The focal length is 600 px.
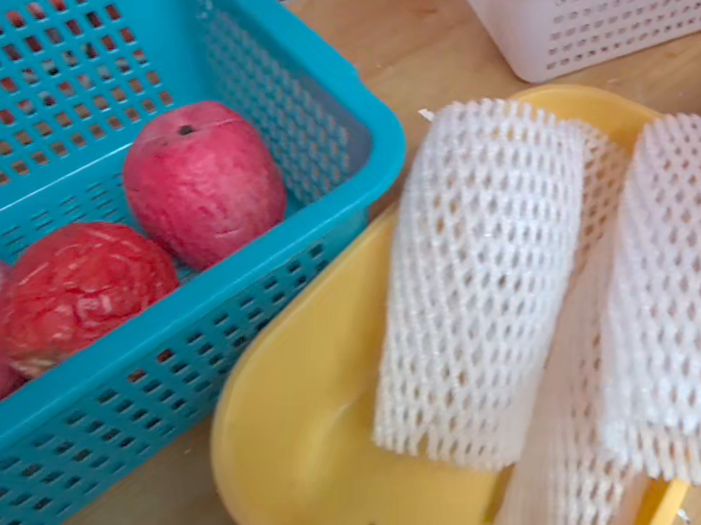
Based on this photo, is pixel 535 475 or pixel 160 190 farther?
pixel 160 190

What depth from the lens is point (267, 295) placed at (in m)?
0.26

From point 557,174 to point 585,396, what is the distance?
0.08 meters

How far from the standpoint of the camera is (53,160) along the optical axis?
43.1 centimetres

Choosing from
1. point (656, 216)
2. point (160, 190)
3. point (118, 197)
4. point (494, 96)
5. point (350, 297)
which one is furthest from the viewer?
point (118, 197)

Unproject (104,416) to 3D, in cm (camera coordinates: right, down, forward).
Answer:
(-8.2, 5.1, 26.0)

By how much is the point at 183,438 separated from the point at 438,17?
1.002 feet

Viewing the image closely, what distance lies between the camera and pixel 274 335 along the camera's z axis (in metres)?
0.25

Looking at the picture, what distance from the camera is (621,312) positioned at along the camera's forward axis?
180mm

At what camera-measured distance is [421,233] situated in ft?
0.72

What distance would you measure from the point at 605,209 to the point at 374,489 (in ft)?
0.48

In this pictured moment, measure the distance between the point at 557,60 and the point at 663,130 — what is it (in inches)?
6.81

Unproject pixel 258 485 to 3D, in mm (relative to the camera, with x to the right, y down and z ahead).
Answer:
(-30, 79, 255)

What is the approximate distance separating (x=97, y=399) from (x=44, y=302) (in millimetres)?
63

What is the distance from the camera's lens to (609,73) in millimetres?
362

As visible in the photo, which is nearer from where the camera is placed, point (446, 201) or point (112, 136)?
point (446, 201)

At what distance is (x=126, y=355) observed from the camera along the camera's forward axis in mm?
230

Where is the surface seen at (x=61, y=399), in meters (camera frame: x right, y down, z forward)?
(-0.084, 0.039, 0.229)

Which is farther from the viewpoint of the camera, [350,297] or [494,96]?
[494,96]

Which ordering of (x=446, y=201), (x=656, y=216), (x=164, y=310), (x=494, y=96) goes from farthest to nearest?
(x=494, y=96) > (x=164, y=310) > (x=446, y=201) > (x=656, y=216)

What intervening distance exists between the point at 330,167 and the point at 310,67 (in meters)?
0.04

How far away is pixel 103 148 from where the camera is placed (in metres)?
0.44

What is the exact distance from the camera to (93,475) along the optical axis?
289mm
